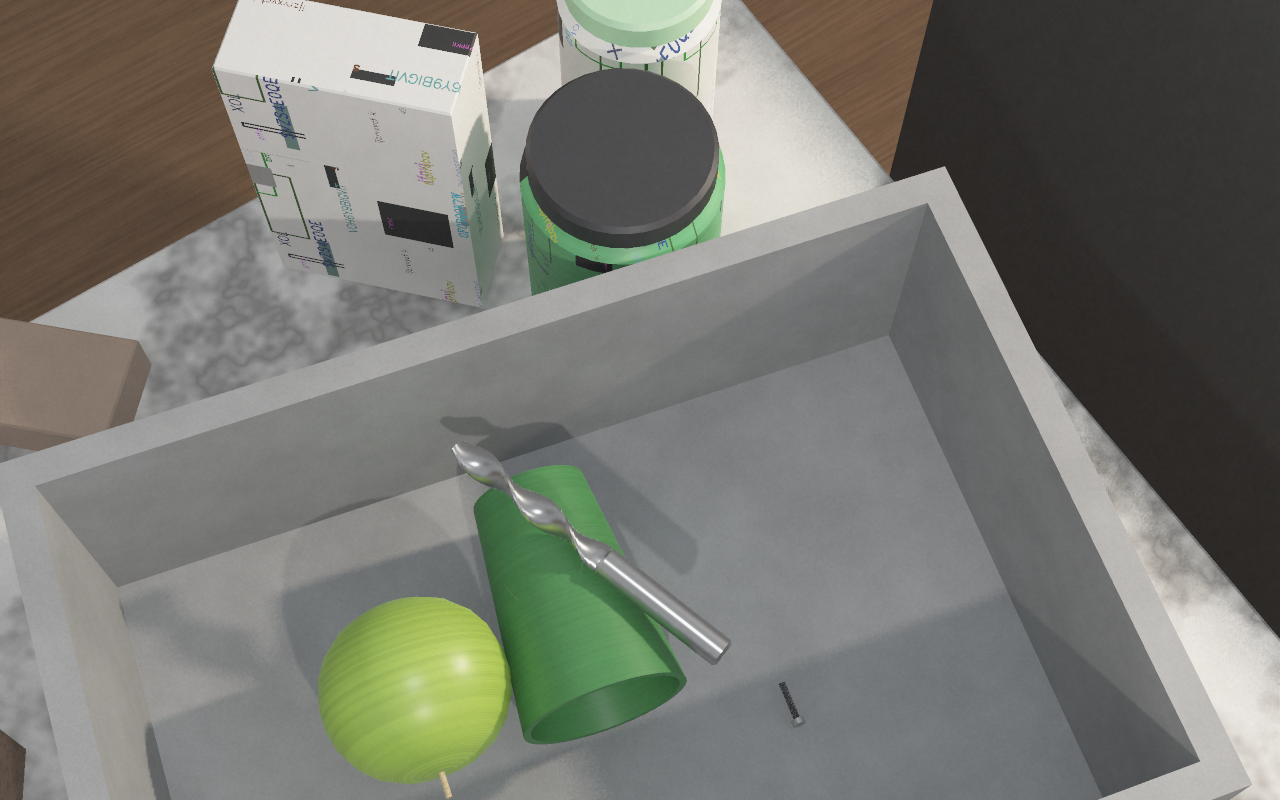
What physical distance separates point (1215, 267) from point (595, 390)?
43.4cm

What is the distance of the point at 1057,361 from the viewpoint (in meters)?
1.249

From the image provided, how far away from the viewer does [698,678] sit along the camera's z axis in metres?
0.752

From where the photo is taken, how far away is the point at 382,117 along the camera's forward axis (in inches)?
27.27

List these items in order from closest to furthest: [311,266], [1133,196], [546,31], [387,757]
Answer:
[387,757] < [311,266] < [1133,196] < [546,31]

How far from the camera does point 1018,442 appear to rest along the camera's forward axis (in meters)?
0.697

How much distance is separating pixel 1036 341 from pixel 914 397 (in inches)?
18.99

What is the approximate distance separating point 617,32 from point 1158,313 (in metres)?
0.508

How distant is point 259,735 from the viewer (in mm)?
741

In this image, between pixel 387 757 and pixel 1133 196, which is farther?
pixel 1133 196

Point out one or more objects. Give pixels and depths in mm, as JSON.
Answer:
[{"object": "bolt", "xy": [791, 706], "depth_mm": 743}, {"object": "jar", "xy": [617, 176], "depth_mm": 695}]

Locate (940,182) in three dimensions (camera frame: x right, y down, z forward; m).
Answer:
(0.118, -0.086, 0.715)

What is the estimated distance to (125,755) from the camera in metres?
0.666

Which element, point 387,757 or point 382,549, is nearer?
point 387,757

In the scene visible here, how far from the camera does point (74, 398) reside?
777mm

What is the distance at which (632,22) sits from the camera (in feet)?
2.341

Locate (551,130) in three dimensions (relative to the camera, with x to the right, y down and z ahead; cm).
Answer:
(-3.4, -10.5, 70.3)

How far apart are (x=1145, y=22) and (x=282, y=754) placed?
22.69 inches
